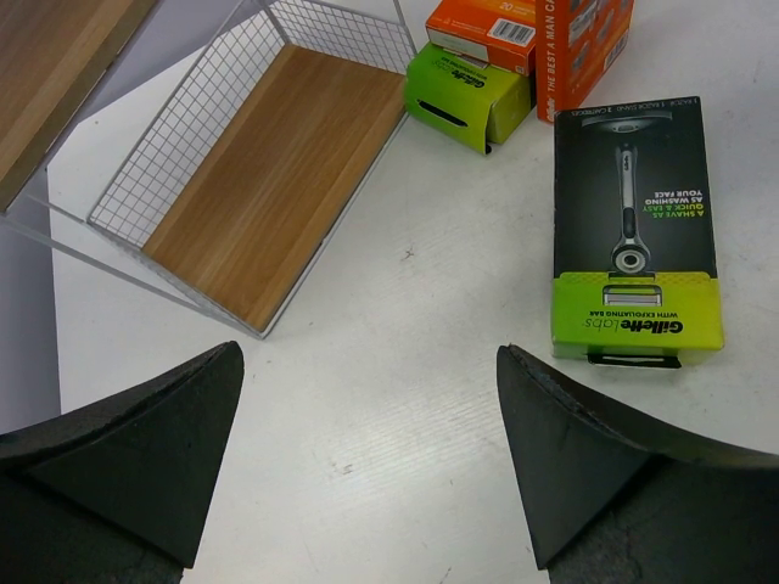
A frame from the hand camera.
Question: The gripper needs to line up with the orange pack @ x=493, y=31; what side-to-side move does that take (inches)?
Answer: 3.3in right.

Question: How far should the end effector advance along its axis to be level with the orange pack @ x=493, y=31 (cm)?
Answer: 31.9cm.

